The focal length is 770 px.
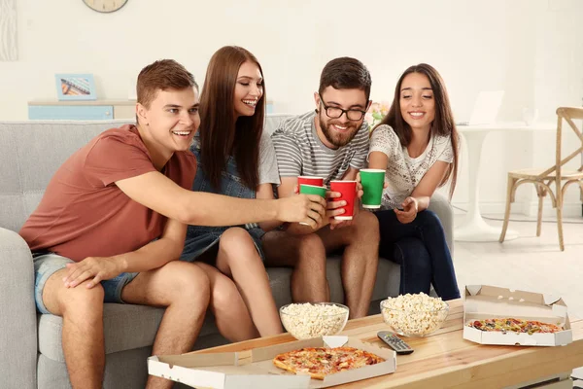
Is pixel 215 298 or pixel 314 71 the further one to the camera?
pixel 314 71

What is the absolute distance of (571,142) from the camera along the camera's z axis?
5.93 meters

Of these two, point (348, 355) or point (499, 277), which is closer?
point (348, 355)

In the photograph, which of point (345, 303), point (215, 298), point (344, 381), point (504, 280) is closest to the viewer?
point (344, 381)

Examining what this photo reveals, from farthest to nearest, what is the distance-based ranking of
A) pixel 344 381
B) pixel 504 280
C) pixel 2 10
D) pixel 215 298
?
1. pixel 2 10
2. pixel 504 280
3. pixel 215 298
4. pixel 344 381

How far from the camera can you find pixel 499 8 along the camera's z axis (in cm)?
603

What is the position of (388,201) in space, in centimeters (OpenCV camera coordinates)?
(36, 3, 285)

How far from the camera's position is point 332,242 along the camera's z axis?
101 inches

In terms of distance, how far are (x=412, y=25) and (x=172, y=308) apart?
14.6ft

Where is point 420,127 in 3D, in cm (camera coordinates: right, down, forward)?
(47, -24, 281)

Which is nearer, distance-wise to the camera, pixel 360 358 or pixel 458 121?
pixel 360 358

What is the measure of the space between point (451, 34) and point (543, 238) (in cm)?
186

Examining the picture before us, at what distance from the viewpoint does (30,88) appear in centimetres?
568

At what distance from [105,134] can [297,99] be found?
3.97 metres

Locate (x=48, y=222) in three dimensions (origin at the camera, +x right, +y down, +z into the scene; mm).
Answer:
(-681, 78, 2148)

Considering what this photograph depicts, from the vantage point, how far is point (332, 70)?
8.04ft

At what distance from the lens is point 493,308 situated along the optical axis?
6.57 feet

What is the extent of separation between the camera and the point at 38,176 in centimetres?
249

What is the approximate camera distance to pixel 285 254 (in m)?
2.47

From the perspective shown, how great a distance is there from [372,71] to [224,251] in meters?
4.04

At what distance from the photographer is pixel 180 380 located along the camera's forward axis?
4.80 ft

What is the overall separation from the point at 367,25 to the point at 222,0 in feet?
3.73

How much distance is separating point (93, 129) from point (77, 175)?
0.52 meters
